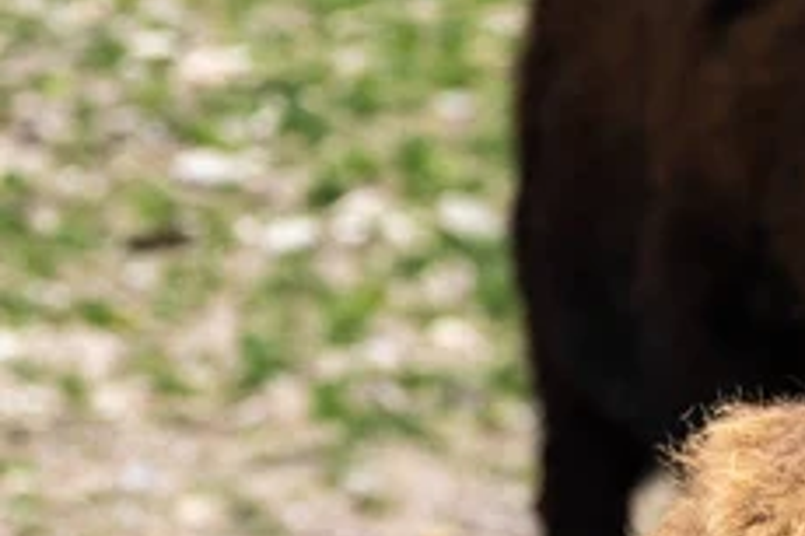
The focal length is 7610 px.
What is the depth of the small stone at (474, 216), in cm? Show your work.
Edge pixels: (435, 212), (505, 227)
Real span ≈ 36.4 cm
Span in the image = sqrt((505 - 435)^2 + (227 - 212)^2) = 72 px
Depth = focal length * real span / span in the image = 7610 * 36.4 / 72 = 3847.3 cm
